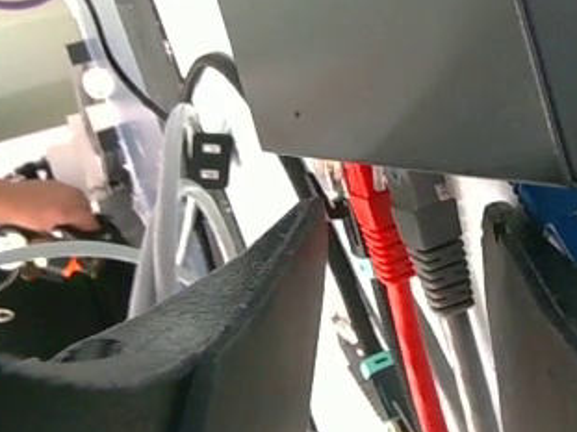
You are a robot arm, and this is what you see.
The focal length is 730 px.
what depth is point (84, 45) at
Approximately 96.8 cm

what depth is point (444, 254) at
Approximately 14.5 cm

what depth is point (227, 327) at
Approximately 8.7 cm

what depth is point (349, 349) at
Approximately 26.2 cm

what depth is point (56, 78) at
Approximately 211.3 cm

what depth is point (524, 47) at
Approximately 7.5 cm

